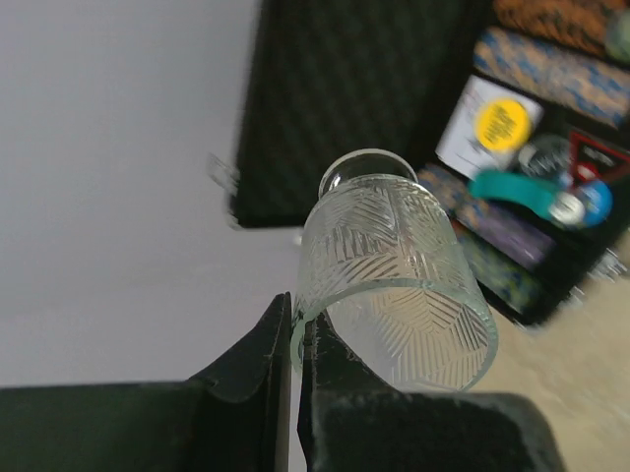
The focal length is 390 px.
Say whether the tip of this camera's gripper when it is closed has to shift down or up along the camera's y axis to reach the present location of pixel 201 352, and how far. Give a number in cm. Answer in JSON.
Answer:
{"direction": "down", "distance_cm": 12.5}

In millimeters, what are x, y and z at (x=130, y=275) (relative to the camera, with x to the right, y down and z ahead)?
(-262, 50, 523)

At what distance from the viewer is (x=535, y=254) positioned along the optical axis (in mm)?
368

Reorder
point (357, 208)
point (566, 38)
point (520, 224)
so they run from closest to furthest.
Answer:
point (357, 208) → point (566, 38) → point (520, 224)

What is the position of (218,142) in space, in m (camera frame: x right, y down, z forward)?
(-0.125, -0.117, 0.462)

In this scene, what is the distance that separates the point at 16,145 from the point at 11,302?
20.7 centimetres

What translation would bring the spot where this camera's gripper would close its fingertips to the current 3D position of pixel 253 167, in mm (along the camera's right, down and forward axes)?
(-57, -93, 220)

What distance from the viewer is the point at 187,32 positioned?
1.186ft

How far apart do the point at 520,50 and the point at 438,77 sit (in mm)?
80

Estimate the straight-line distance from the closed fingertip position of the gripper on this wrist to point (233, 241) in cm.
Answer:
46.4

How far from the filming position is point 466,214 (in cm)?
41.5

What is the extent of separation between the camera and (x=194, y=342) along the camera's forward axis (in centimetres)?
51.1

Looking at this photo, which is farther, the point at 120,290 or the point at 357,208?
the point at 120,290

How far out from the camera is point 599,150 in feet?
1.085

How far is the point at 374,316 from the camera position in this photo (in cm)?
16.1

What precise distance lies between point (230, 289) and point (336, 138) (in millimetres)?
314

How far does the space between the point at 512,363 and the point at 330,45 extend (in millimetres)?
405

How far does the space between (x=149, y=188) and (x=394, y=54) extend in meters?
0.309

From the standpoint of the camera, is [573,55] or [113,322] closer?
[573,55]

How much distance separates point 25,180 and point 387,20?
0.372 metres

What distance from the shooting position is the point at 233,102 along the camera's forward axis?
438mm

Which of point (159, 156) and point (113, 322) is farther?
point (113, 322)

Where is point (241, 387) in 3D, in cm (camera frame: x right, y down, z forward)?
(-1.4, 2.6, 6.6)

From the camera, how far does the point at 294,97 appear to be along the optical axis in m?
0.346

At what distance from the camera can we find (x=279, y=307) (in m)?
0.125

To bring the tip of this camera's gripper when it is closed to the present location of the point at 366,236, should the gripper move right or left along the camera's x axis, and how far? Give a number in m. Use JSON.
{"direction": "right", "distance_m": 0.022}

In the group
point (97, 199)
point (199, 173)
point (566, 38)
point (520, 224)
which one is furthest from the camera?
point (199, 173)
